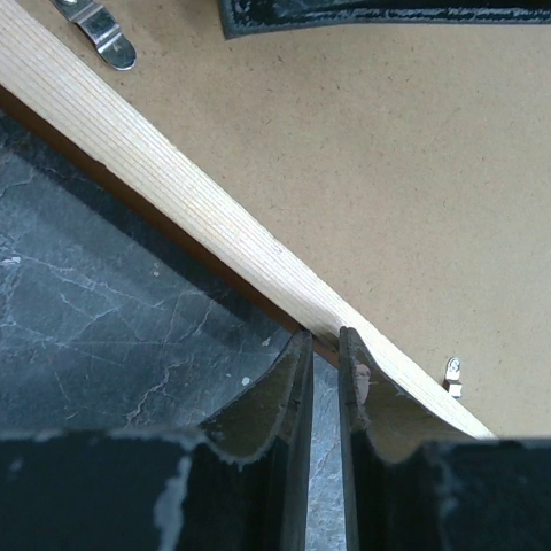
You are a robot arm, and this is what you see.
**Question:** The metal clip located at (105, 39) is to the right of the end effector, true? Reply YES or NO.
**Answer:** NO

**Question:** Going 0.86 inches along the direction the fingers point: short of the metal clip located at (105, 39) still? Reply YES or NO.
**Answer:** YES

